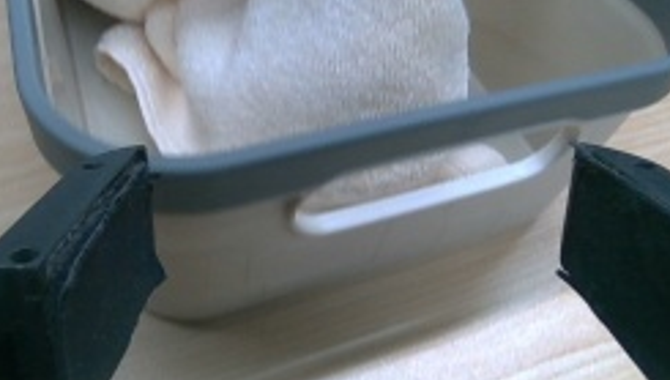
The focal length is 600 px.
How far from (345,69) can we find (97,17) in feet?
0.509

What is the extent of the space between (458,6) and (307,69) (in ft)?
0.149

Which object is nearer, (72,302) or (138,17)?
(72,302)

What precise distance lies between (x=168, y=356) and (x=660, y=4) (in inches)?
7.60

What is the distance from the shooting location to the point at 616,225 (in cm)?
8.9

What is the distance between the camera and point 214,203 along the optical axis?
0.126 meters

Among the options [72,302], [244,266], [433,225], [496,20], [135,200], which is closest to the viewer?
[72,302]

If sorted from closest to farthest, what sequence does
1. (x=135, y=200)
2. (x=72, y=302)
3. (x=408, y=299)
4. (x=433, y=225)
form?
(x=72, y=302) < (x=135, y=200) < (x=433, y=225) < (x=408, y=299)

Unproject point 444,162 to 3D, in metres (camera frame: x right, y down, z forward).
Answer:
(0.035, -0.009, 0.195)

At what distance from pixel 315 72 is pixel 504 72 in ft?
0.426

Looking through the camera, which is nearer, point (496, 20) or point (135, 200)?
point (135, 200)

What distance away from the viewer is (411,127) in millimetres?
135

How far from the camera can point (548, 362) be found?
20.6 cm

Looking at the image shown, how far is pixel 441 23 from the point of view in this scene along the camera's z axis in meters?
0.161

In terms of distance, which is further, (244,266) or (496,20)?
(496,20)

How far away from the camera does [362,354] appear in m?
0.197

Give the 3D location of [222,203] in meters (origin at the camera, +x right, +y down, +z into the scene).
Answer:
(-0.024, 0.003, 0.127)

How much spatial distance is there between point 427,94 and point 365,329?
8.2 centimetres

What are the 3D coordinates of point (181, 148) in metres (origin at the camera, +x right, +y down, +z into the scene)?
(-0.053, -0.014, 0.203)

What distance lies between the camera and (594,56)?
22.1cm

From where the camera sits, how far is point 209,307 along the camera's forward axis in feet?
0.603

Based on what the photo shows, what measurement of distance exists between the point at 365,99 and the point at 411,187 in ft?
0.120

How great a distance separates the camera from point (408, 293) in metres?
0.213
